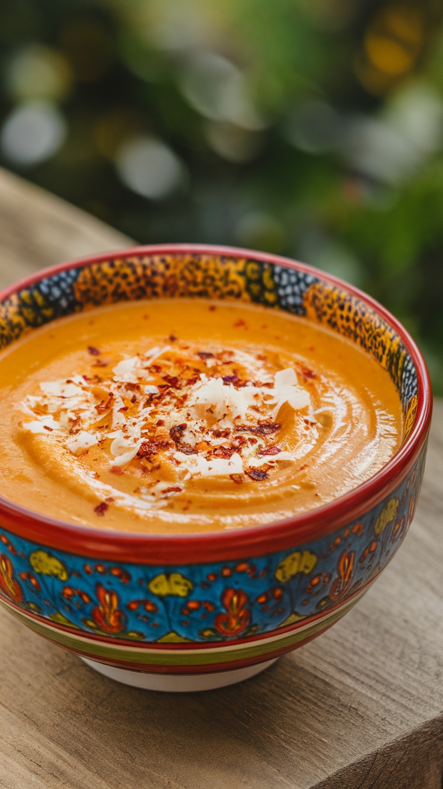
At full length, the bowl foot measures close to 6.4 centimeters.
